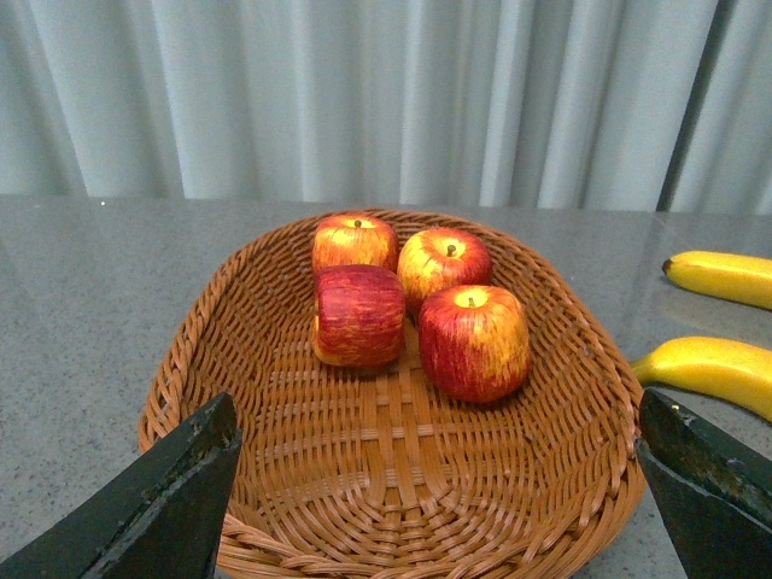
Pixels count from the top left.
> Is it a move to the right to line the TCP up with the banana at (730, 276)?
Yep.
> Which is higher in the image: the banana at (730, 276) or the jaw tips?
The banana at (730, 276).
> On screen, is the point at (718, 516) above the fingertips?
Nope.
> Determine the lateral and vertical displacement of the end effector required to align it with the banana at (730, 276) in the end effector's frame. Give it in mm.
Right 301 millimeters; down 129 millimeters.
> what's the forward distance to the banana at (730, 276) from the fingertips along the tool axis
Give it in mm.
About 300 millimeters.
